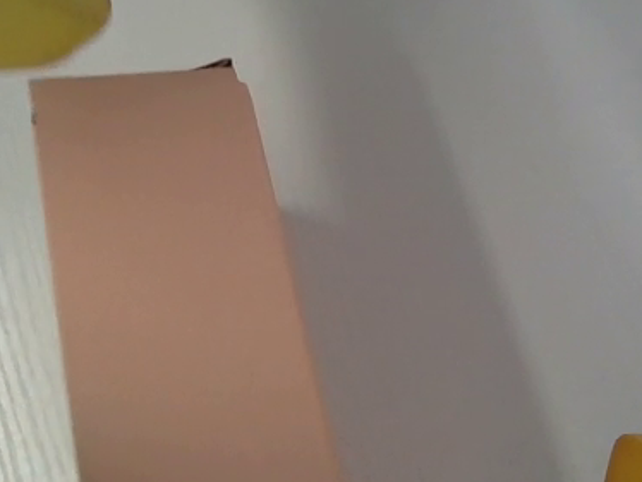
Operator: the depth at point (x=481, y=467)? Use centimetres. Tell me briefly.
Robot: In camera coordinates, point (x=481, y=467) has a depth of 21 cm.
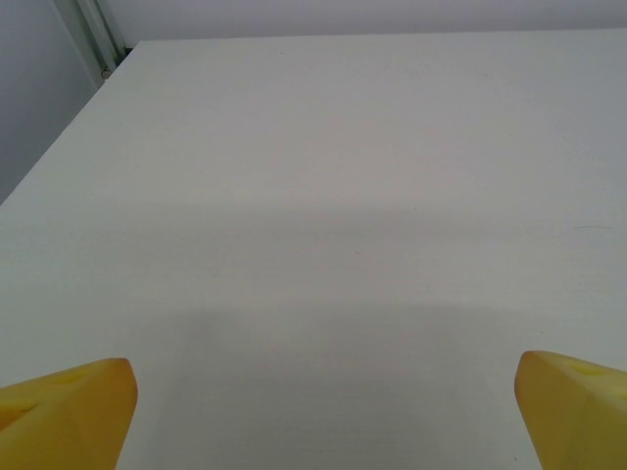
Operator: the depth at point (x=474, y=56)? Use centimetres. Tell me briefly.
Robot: In camera coordinates, point (x=474, y=56) has a depth of 41 cm.
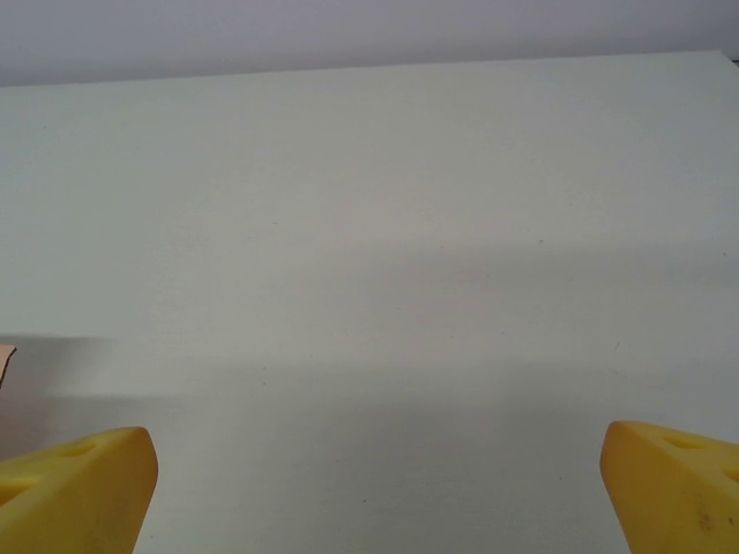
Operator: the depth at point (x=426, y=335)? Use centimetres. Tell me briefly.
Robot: In camera coordinates, point (x=426, y=335) has a depth of 20 cm.
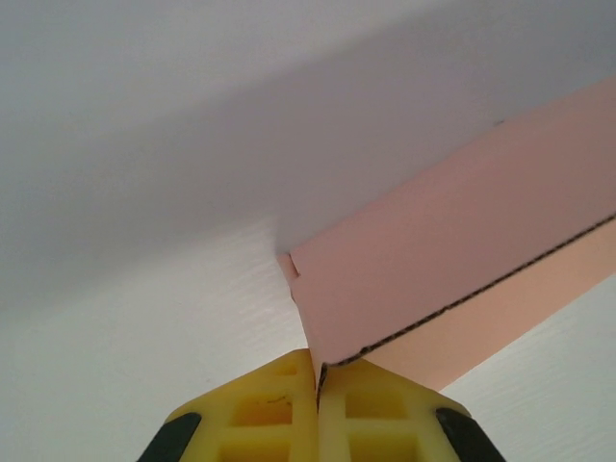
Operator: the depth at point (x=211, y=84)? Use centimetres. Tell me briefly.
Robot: In camera coordinates, point (x=211, y=84) has a depth of 19 cm.
